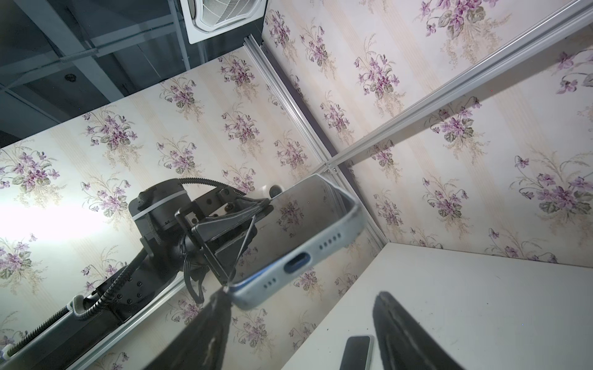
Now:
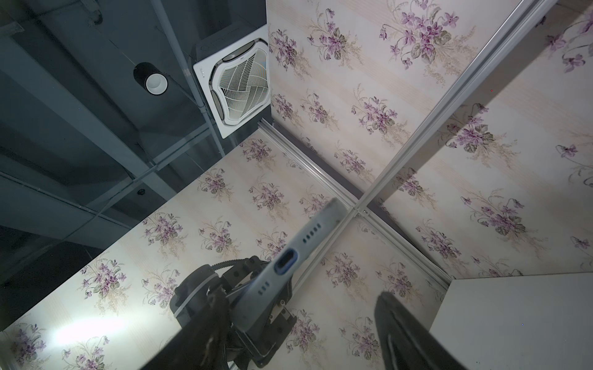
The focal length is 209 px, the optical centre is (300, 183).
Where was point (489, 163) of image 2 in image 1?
[458, 155]
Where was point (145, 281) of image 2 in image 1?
[86, 185]
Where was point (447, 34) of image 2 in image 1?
[482, 12]
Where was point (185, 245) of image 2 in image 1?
[138, 157]
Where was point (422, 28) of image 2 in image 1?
out of view
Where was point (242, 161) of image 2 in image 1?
[218, 80]
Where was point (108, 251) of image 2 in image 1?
[33, 140]
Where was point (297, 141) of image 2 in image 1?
[285, 78]
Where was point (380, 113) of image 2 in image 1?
[383, 75]
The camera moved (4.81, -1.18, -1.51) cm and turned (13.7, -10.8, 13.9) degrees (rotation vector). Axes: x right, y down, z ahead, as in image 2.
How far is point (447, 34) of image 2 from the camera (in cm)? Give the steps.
Match in image 1: (482, 12)
Lens distortion: small, but non-square pixels can throw off triangulation
Depth by eye: about 37.6 cm
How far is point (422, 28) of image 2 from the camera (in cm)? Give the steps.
Match in image 1: out of view, so can't triangulate
Depth by eye: about 39.7 cm
